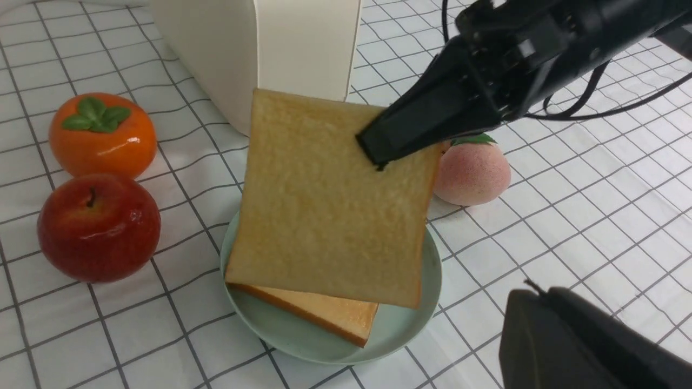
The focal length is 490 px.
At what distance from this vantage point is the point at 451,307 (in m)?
0.42

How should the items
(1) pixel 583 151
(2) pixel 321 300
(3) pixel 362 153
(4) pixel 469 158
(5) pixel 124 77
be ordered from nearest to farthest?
(3) pixel 362 153
(2) pixel 321 300
(4) pixel 469 158
(5) pixel 124 77
(1) pixel 583 151

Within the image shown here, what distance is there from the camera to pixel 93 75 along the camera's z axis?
0.51 meters

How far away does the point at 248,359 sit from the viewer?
0.35 meters

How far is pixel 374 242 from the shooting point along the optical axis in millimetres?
291

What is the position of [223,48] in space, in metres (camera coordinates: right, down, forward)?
(-0.112, -0.135, 0.435)

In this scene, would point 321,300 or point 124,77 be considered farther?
point 124,77

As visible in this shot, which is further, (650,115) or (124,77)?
(650,115)

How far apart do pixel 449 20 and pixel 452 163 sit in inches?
14.64

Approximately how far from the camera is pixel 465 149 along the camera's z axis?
430 mm

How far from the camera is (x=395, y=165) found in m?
0.28

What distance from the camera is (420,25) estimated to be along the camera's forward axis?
696 millimetres

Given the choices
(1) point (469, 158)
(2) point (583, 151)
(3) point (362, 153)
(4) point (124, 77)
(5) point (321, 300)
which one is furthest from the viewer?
(2) point (583, 151)

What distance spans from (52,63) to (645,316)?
0.64 m

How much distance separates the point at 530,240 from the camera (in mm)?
502

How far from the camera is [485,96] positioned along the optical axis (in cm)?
24.6

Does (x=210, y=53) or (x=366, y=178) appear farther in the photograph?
(x=210, y=53)

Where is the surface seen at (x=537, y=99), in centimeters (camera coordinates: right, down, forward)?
(9.5, -5.1, 24.9)

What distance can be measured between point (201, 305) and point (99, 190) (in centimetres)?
11.0

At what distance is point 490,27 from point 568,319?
0.576 ft

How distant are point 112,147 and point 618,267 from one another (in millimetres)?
488

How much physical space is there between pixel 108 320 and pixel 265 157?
7.01 inches

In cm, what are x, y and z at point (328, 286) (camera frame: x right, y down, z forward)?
(-1.3, 5.2, 29.8)
